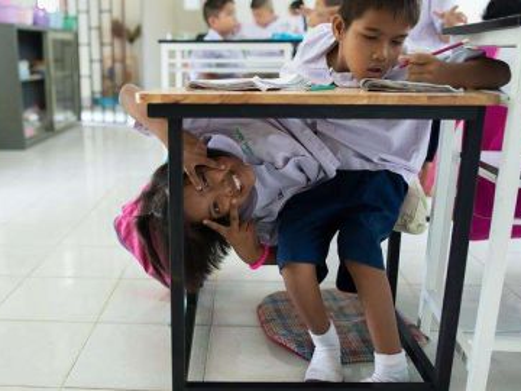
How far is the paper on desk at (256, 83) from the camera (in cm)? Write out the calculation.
Edges: (187, 87), (307, 82)
Physical size: about 21.9 cm
Apparent size = sqrt((307 - 187)^2 + (87 - 82)^2) = 120 px
Focal length: about 550 px
Distance from the camera = focal length * physical size / apparent size = 550 * 21.9 / 120 = 100.4 cm
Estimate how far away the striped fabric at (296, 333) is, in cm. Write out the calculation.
Edges: (261, 329), (366, 325)
Physical size: about 29.2 cm
Apparent size = sqrt((366 - 261)^2 + (329 - 325)^2) = 105 px
Distance from the camera = focal length * physical size / apparent size = 550 * 29.2 / 105 = 153.0 cm
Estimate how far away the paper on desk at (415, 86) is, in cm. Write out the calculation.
Edges: (360, 84), (459, 90)
Physical size: about 17.9 cm
Apparent size = sqrt((459 - 360)^2 + (90 - 84)^2) = 99 px
Distance from the camera = focal length * physical size / apparent size = 550 * 17.9 / 99 = 99.4 cm
